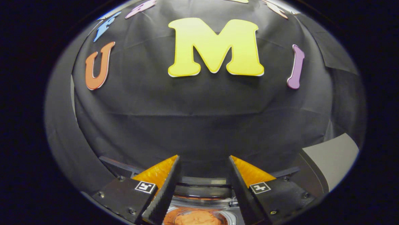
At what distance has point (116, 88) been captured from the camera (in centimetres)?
37.6

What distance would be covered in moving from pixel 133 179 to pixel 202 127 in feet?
1.20

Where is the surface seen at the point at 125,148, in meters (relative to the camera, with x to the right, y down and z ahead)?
(-0.427, 0.227, 0.480)

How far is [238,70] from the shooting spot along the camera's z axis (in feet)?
1.07

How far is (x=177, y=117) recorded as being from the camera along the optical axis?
41.4 centimetres

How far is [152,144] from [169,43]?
491 millimetres

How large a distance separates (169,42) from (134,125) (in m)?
0.43

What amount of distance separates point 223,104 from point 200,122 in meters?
0.12

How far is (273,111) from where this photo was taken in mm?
395

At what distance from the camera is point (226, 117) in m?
0.41

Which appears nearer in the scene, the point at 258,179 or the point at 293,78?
the point at 258,179

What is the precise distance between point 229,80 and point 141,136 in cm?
46.4

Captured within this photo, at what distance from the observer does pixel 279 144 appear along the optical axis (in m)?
0.43

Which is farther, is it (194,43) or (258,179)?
(194,43)

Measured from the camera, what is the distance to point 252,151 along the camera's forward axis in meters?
0.44

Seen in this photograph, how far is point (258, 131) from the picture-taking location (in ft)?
1.38

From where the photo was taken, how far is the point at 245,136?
1.405ft

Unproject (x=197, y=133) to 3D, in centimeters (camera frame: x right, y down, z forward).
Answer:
(-0.8, 9.9, 43.0)

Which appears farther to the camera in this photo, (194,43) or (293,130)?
(293,130)

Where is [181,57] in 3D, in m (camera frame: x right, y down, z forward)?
(-0.063, -0.212, 0.320)

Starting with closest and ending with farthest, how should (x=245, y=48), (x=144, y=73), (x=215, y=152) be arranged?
1. (x=245, y=48)
2. (x=144, y=73)
3. (x=215, y=152)

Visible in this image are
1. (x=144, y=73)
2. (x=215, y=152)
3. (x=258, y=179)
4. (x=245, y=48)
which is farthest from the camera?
(x=215, y=152)

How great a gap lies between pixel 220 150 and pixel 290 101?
429 millimetres
